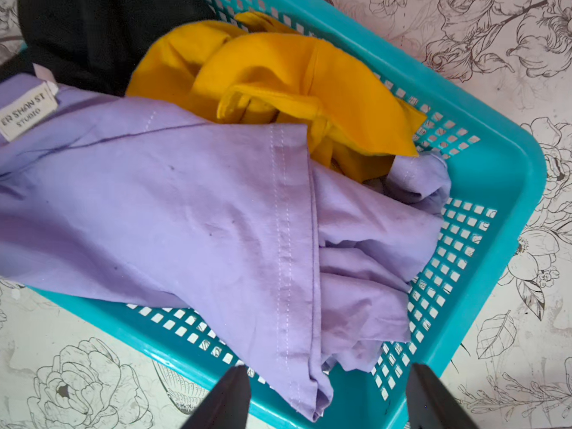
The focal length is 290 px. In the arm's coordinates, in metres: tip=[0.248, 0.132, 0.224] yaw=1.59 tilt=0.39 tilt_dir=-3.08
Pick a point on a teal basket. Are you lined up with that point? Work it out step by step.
Teal basket: at (494, 155)
Spot straight below the gripper: (332, 287)
Error right in the image ≈ 0.121 m
Error up in the image ≈ 0.086 m
Image right, in the arm's axes = (cos(yaw), sin(yaw)) = (cos(1.59), sin(1.59)) = (-0.019, 1.000)
Image up, in the arm's axes = (-sin(yaw), cos(yaw)) = (-1.000, -0.019)
Move = error right × image right + error up × image up = 0.121 × (-0.019, 1.000) + 0.086 × (-1.000, -0.019) = (-0.088, 0.119) m
Target = tip + move = (0.248, 0.132) + (-0.088, 0.119) = (0.160, 0.251) m
Length of the move = √((-0.088)² + 0.119²) = 0.148 m
Lined up (within 0.02 m)? 0.148 ≥ 0.02, so no
